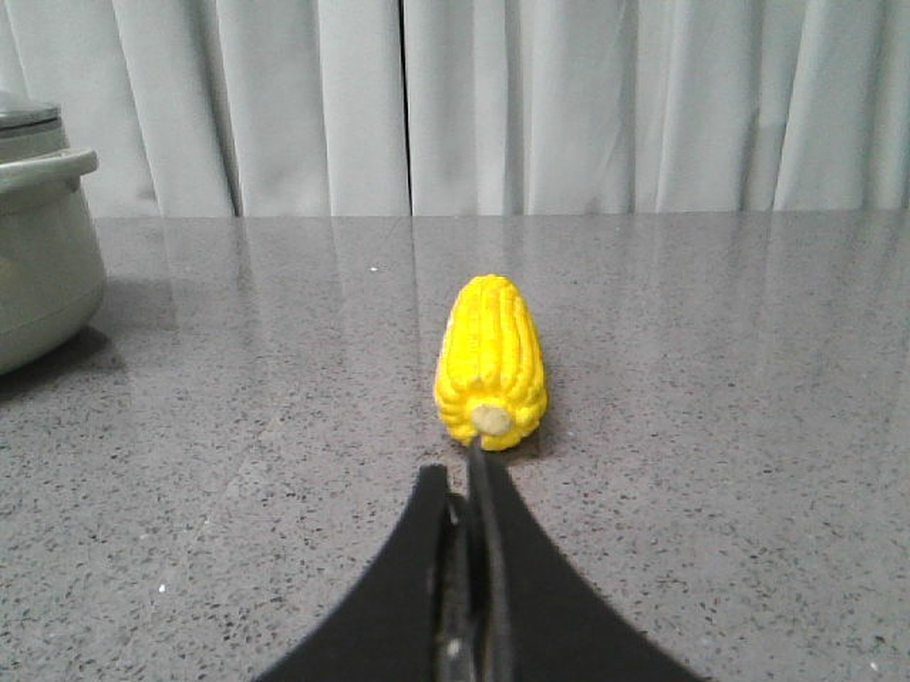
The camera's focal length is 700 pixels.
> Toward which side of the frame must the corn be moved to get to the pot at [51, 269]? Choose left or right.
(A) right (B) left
B
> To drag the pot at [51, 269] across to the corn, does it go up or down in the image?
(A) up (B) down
B
